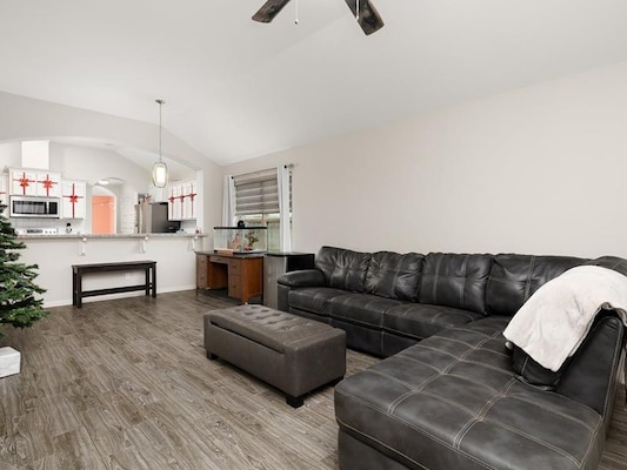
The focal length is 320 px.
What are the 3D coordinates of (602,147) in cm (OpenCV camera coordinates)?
(227, -69, 237)

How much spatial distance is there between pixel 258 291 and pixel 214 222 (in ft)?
7.52

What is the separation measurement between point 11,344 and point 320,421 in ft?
10.7

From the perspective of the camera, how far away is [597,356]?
3.85ft

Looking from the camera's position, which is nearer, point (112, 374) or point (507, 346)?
point (507, 346)

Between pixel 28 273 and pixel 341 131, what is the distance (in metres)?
3.61

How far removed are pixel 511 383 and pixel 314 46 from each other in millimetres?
3236

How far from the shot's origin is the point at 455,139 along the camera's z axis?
10.6ft

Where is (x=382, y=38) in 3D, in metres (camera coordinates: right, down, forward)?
(0.62, -1.74, 2.83)

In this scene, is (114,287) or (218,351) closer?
(218,351)

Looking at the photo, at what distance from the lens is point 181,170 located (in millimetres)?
8303

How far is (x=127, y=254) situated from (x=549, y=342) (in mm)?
5966

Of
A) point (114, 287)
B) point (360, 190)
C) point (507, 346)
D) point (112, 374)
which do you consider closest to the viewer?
point (507, 346)

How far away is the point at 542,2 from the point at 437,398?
267cm

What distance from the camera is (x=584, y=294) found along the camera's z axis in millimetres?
1208

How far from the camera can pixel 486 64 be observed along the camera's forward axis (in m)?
2.71

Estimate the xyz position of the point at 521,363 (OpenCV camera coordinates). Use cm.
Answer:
(95, 59, 139)

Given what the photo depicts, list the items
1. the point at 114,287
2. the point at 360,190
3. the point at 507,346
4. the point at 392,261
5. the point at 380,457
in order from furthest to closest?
the point at 114,287 → the point at 360,190 → the point at 392,261 → the point at 507,346 → the point at 380,457

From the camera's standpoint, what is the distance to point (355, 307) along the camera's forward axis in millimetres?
2937

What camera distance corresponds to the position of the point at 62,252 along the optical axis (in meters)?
4.97

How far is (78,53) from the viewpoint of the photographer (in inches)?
140

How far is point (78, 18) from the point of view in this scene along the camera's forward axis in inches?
119
